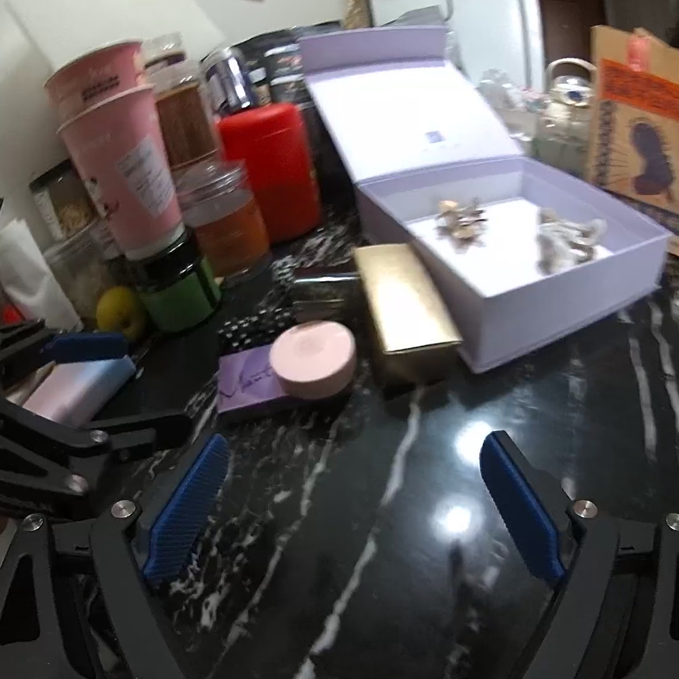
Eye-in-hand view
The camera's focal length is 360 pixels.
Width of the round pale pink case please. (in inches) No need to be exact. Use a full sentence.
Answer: Width-wise, the round pale pink case comes in at 2 inches.
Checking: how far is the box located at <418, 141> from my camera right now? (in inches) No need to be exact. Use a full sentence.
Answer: The distance between the lens and the box located at <418, 141> is 14 inches.
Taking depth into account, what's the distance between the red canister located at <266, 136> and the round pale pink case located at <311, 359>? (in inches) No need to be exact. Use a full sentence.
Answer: The segment joining the red canister located at <266, 136> and the round pale pink case located at <311, 359> has a length of 10 inches.
